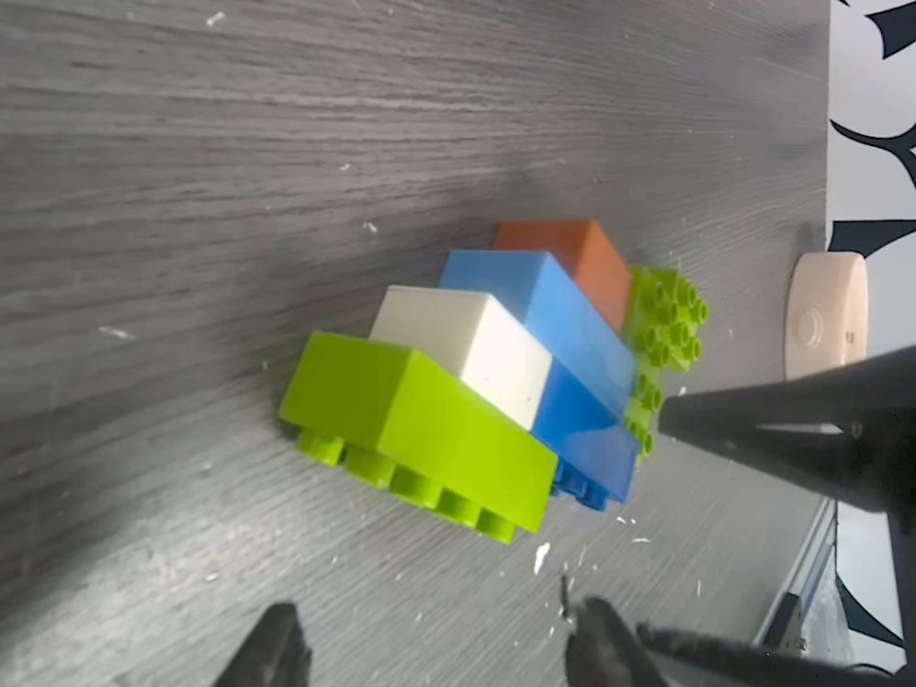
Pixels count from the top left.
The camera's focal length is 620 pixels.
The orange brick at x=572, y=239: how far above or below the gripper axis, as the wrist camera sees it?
Up by 0.026 meters
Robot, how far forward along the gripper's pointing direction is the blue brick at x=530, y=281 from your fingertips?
0.062 meters
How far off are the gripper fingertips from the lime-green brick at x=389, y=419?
0.032 meters
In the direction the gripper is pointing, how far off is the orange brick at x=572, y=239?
0.088 meters
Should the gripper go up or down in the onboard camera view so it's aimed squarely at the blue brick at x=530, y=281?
Up
